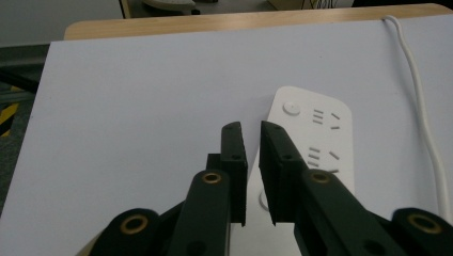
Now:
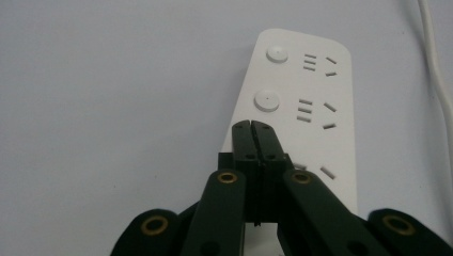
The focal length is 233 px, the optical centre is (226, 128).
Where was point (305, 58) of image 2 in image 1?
[314, 112]
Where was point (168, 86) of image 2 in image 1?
[198, 126]
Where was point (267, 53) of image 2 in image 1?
[283, 107]
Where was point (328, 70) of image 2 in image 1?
[333, 124]
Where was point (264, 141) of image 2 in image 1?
on the gripper
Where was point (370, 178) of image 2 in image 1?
hidden
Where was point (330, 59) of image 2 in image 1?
[335, 115]
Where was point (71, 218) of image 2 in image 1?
hidden
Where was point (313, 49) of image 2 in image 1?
[321, 106]
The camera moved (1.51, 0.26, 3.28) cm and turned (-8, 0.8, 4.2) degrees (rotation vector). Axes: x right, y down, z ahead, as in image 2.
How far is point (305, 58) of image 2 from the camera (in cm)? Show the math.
In image 1: (314, 112)
Lens distortion: small
Corrected for the turn = (314, 112) rotated by (8, -0.8, -4.2) degrees = (310, 73)
Shift in y = 73 − 58 = 15 px
Pixels from centre = 73 − 128 = -55 px
Depth = (focal length × move down − pixels from centre × move ahead) / shift = (233 × 0.26 − (-55) × 3.28) / 15 = (60.58 − (-180.4)) / 15 = 240.98 / 15 = 16.1 cm
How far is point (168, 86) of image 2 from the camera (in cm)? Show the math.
In image 1: (198, 126)
Lens distortion: small
Corrected for the turn = (198, 126) rotated by (8, -0.8, -4.2) degrees = (193, 95)
Shift in x = 193 − 168 = 25 px
Pixels from centre = 193 − 226 = -33 px
Depth = (focal length × move right − pixels from centre × move ahead) / shift = (233 × 1.51 − (-33) × 3.28) / 25 = (351.83 − (-108.24)) / 25 = 460.07 / 25 = 18.4 cm
